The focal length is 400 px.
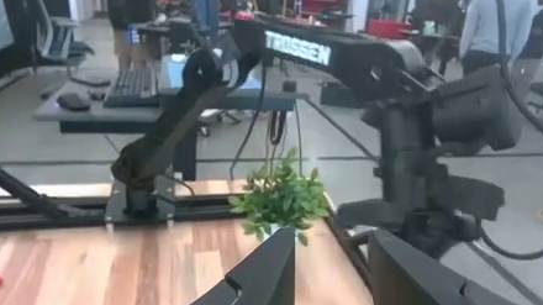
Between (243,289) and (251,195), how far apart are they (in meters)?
0.603

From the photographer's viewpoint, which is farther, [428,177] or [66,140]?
[66,140]

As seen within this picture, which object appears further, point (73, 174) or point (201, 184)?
point (73, 174)

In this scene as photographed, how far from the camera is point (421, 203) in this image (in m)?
0.367

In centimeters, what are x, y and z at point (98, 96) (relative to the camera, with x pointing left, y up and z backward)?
(53.5, 17.0, -128.6)

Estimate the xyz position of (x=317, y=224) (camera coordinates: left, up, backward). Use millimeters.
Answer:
(-96, -147, -813)

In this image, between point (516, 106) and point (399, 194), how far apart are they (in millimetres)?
137

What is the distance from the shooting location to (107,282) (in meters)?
0.618

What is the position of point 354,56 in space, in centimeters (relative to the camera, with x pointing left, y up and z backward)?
(-8.5, 9.8, -41.1)

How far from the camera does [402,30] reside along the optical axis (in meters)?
4.722

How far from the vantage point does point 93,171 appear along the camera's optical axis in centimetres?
286.3

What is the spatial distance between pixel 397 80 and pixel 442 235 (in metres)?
0.155

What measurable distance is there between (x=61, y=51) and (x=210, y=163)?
2.607 m

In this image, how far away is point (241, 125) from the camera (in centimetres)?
372.7

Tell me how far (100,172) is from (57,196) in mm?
2147

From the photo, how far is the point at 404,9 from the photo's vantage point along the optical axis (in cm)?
466.4

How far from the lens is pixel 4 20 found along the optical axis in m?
4.221

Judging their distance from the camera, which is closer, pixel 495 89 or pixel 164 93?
pixel 495 89

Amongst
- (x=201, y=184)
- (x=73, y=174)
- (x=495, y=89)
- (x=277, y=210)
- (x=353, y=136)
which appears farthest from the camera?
(x=353, y=136)

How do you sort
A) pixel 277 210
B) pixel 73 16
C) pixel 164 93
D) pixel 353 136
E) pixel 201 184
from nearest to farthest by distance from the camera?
1. pixel 277 210
2. pixel 201 184
3. pixel 164 93
4. pixel 353 136
5. pixel 73 16

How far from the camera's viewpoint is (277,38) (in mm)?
483

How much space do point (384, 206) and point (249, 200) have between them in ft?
1.182

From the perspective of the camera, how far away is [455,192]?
1.170 feet
